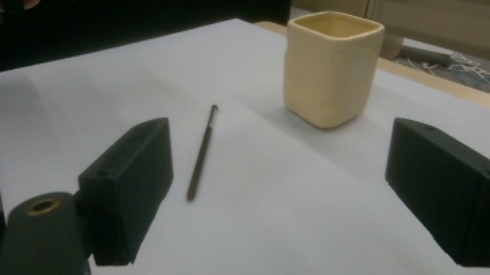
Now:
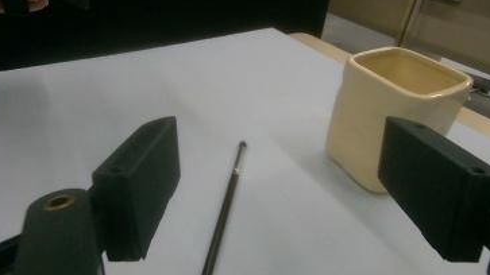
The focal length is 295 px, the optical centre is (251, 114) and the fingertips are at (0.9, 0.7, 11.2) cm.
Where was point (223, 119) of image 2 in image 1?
[197, 91]
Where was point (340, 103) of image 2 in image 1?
[288, 59]
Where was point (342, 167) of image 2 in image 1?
[298, 115]
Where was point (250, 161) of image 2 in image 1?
[221, 118]
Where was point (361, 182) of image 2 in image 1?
[315, 124]
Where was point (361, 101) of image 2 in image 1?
[302, 54]
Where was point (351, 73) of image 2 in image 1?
[292, 32]
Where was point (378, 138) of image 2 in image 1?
[319, 80]
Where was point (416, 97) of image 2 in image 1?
[338, 40]
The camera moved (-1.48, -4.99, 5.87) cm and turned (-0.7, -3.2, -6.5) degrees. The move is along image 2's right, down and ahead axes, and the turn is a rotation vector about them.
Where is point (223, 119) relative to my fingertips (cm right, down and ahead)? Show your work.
In image 1: (197, 91)
Lens distortion: small
Corrected for the turn = (197, 91) rotated by (0.7, 3.2, 6.5) degrees = (217, 83)
Shift in y = 83 - 119 = -36 px
Pixels from centre = 83 - 114 = -31 px
Depth = (focal length * move down - pixels from centre * move ahead) / shift = (295 * (-4.99) - (-31) * 5.87) / (-36) = (-1472.05 - (-181.97)) / (-36) = -1290.08 / (-36) = 35.8 cm
Right of the camera = (x - centre x) * depth / focal length = (223 - 251) * 35.8 / 295 = -3.4 cm
Down from the camera = (y - centre y) * depth / focal length = (119 - 114) * 35.8 / 295 = 0.6 cm
From the fingertips = (right, down, depth) - fingertips = (-3.4, 0.6, 35.8) - (0.9, 0.7, 11.2) = (-4.3, -0.1, 24.6) cm
Between the fingers? no
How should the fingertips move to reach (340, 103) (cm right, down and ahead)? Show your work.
In image 1: (288, 59)
Lens distortion: small
Corrected for the turn = (288, 59) rotated by (0.7, 3.2, 6.5) degrees = (311, 60)
Shift in y = 60 - 103 = -43 px
Pixels from centre = 60 - 114 = -54 px
Depth = (focal length * move down - pixels from centre * move ahead) / shift = (295 * (-4.99) - (-54) * 5.87) / (-43) = (-1472.05 - (-316.98)) / (-43) = -1155.07 / (-43) = 26.9 cm
Right of the camera = (x - centre x) * depth / focal length = (340 - 251) * 26.9 / 295 = 8.1 cm
Down from the camera = (y - centre y) * depth / focal length = (103 - 114) * 26.9 / 295 = -1.0 cm
From the fingertips = (right, down, depth) - fingertips = (8.1, -1.0, 26.9) - (0.9, 0.7, 11.2) = (7.2, -1.7, 15.7) cm
Between the fingers? no
